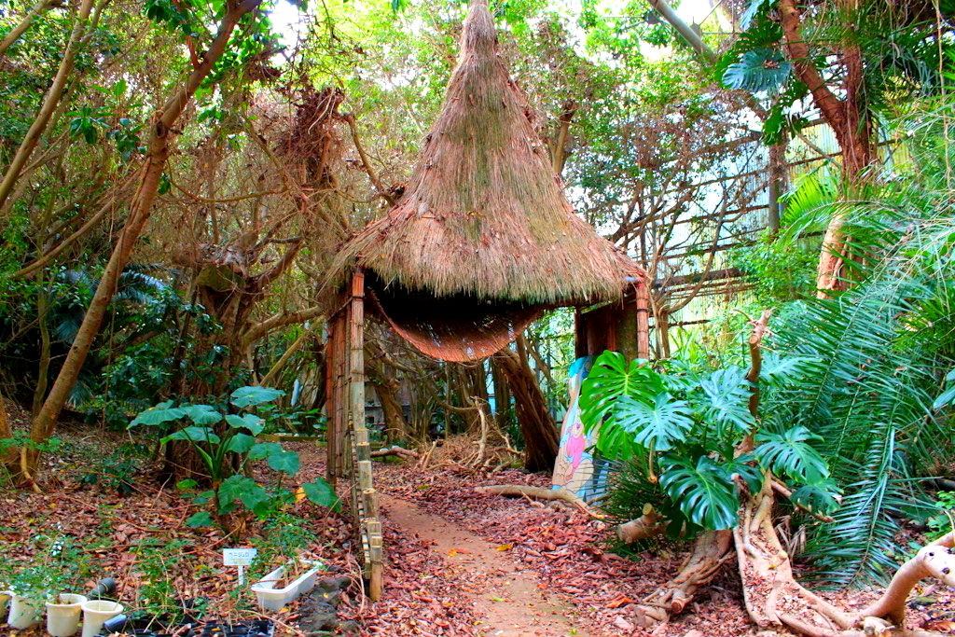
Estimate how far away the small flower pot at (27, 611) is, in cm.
334.0
